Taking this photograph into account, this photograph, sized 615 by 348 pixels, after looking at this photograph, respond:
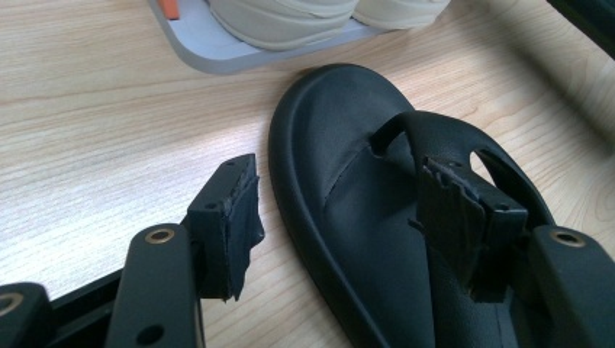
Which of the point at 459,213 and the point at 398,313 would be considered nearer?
the point at 459,213

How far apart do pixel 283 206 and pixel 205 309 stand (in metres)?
0.057

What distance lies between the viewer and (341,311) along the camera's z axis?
140 mm

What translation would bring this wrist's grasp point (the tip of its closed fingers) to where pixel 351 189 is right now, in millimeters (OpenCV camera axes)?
(13, 2, 54)

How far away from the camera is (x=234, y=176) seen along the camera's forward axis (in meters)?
0.087

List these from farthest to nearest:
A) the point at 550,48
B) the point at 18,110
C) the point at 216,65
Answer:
the point at 550,48 → the point at 216,65 → the point at 18,110

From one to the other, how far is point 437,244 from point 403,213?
7.8cm

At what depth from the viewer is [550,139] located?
0.924 feet

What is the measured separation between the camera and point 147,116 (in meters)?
0.155

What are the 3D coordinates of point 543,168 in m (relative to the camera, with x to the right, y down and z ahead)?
(0.199, -0.004, 0.261)

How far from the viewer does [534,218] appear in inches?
5.97

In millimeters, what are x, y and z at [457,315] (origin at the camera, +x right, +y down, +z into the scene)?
(58, 54, 119)

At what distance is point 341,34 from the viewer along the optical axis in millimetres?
214

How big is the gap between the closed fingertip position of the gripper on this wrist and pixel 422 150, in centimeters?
5.2

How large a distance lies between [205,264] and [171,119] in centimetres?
10.9

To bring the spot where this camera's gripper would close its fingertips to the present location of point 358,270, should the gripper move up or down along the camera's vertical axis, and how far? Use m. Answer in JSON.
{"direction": "down", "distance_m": 0.038}

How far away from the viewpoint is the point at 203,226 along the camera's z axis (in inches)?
2.81

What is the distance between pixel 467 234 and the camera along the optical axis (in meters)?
0.080

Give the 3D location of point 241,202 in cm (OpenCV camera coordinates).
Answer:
(-1.7, 0.8, 8.1)

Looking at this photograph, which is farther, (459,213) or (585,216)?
(585,216)

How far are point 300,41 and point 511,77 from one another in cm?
23.1

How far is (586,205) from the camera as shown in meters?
0.267

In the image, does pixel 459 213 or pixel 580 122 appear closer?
pixel 459 213

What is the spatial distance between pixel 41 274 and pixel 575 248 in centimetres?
16.7

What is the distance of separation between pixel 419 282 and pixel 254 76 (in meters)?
0.146

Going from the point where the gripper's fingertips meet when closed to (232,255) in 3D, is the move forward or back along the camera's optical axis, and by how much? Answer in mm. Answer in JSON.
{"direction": "back", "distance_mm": 36}

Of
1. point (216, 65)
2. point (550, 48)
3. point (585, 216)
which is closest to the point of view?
point (216, 65)
